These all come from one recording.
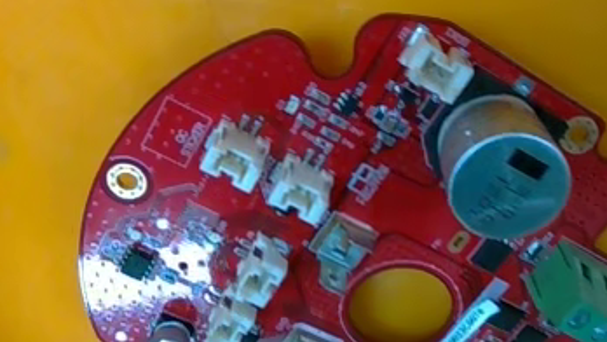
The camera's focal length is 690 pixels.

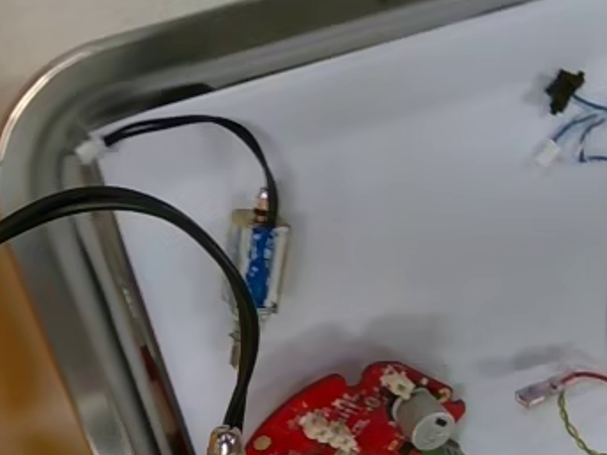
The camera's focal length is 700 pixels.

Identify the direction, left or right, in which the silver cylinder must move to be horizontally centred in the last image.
left
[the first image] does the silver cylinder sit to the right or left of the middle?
right
